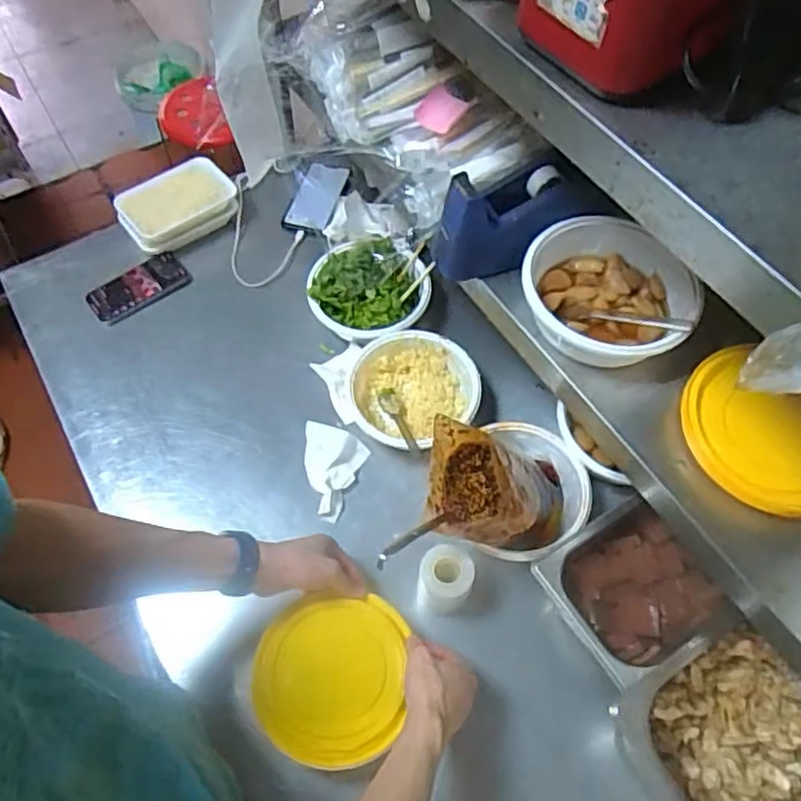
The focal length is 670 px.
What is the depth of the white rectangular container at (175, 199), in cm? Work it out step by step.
Edge pixels: (126, 232), (232, 180)
Actual span ≈ 18.6 cm
Apparent span = √((232 − 126)² + (232 − 180)²) = 118 px
Distance = focal length × actual span ÷ apparent span = 670 × 18.6 ÷ 118 = 105.6 cm
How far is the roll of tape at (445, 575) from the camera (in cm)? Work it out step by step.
Edge pixels: (444, 543), (444, 614)
Actual span ≈ 7.8 cm
Apparent span = 614 − 543 = 71 px
Distance = focal length × actual span ÷ apparent span = 670 × 7.8 ÷ 71 = 73.6 cm
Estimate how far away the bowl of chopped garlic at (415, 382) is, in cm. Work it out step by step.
Edge pixels: (349, 390), (482, 390)
Actual span ≈ 17.8 cm
Apparent span = 482 − 349 = 133 px
Distance = focal length × actual span ÷ apparent span = 670 × 17.8 ÷ 133 = 89.7 cm
